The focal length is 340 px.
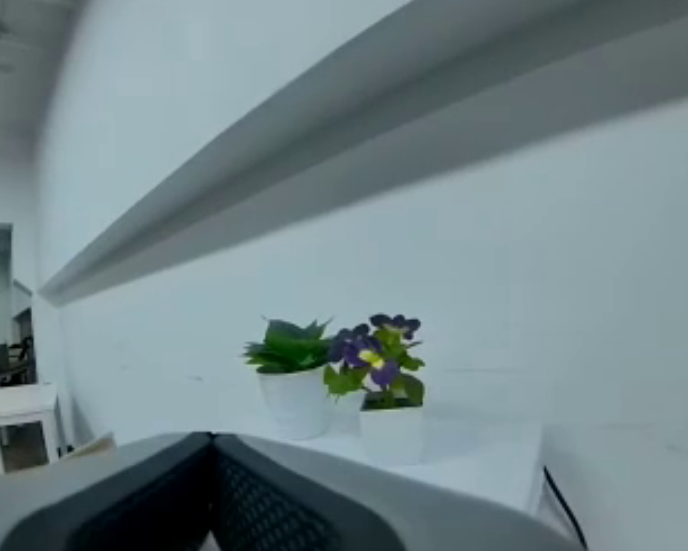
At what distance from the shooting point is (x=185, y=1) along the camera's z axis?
1.897 ft

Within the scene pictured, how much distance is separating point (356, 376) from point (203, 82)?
1.875 feet

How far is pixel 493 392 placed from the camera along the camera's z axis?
0.477m

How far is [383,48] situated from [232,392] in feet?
2.545

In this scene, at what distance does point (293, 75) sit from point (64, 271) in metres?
1.681

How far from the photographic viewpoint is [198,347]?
34.35 inches

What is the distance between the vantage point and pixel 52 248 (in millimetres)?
1473

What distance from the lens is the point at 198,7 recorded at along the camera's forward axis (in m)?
0.548

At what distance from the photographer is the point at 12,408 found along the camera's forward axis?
3.864ft

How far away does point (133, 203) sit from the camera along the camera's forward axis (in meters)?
0.738

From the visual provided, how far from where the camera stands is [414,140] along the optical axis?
0.514 m

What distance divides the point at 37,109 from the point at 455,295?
3.275 meters

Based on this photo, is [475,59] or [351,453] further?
[475,59]

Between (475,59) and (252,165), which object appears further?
(252,165)

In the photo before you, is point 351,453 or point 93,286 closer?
point 351,453

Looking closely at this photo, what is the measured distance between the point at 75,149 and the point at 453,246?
1.536m

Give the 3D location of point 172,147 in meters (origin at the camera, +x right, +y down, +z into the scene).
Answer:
(-0.343, -0.276, 0.619)

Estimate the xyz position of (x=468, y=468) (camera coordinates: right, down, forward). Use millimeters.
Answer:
(135, 188, 331)

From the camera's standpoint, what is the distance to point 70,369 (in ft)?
6.428

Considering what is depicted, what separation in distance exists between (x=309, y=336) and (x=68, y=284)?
209.2 cm

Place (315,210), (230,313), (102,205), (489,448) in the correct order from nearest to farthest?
(489,448), (315,210), (230,313), (102,205)

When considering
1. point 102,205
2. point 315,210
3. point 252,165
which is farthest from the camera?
point 102,205

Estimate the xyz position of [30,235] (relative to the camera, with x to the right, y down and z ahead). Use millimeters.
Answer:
(-2609, -368, 2053)
